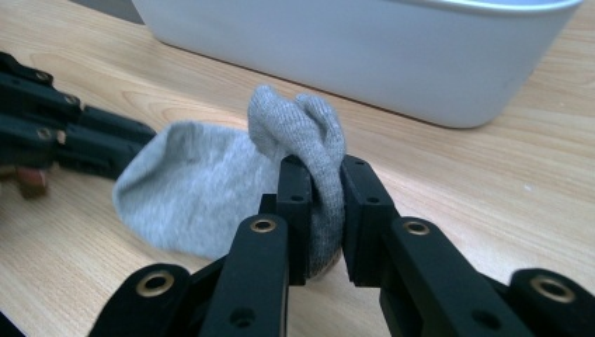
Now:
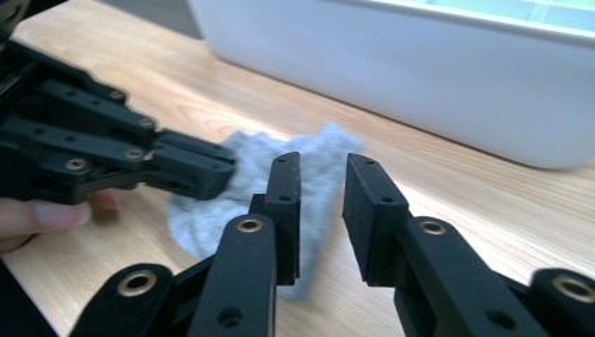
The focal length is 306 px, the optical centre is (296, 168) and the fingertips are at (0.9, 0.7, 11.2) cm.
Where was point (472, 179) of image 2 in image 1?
[396, 141]
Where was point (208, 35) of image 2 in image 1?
[147, 19]
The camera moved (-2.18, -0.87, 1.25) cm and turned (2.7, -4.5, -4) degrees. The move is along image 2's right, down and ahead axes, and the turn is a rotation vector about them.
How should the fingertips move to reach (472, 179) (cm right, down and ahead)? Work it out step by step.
Match in image 1: (396, 141)
Lens distortion: small
Corrected for the turn = (396, 141) rotated by (-2.7, 4.5, 4) degrees = (424, 163)
Parallax in x = 424 − 472 = -48 px
Pixels from centre = 424 − 296 = 128 px
Depth = (focal length × move right − pixels from centre × move ahead) ÷ parallax = (306 × (-2.18) − 128 × 1.25) ÷ (-48) = (-667.08 − 160) ÷ (-48) = -827.08 ÷ (-48) = 17.2 cm
Right of the camera = (x − centre x) × depth ÷ focal length = (472 − 296) × 17.2 ÷ 306 = 9.9 cm
Down from the camera = (y − centre y) × depth ÷ focal length = (179 − 168) × 17.2 ÷ 306 = 0.6 cm
Offset = (right, down, depth) − fingertips = (9.9, 0.6, 17.2) − (0.9, 0.7, 11.2) = (9.0, -0.1, 6.0) cm
Would closing now pinch that exact spot? no
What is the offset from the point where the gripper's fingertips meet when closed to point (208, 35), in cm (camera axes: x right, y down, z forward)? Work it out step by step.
Match in image 1: (147, 19)
Lens distortion: small
Corrected for the turn = (147, 19) rotated by (-2.7, 4.5, 4) degrees = (188, 32)
Parallax in x = 188 − 208 = -20 px
Pixels from centre = 188 − 296 = -108 px
Depth = (focal length × move right − pixels from centre × move ahead) ÷ parallax = (306 × (-2.18) − (-108) × 1.25) ÷ (-20) = (-667.08 − (-135)) ÷ (-20) = -532.08 ÷ (-20) = 26.6 cm
Right of the camera ≈ -7.8 cm
Down from the camera ≈ -11.6 cm
Offset = (right, down, depth) − fingertips = (-7.8, -11.6, 26.6) − (0.9, 0.7, 11.2) = (-8.7, -12.3, 15.4) cm
Would closing now pinch that exact spot? no
